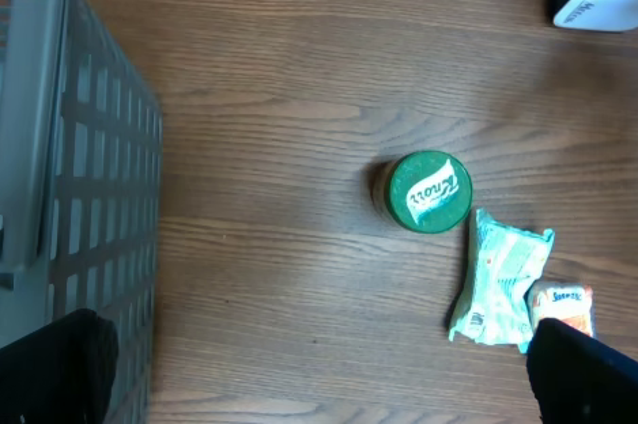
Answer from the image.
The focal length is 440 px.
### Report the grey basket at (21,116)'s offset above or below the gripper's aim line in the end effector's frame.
1.0 inches up

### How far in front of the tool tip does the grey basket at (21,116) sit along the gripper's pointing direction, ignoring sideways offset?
approximately 2.8 inches

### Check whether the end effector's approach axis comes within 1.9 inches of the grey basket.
no

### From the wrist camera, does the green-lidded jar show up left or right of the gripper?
right

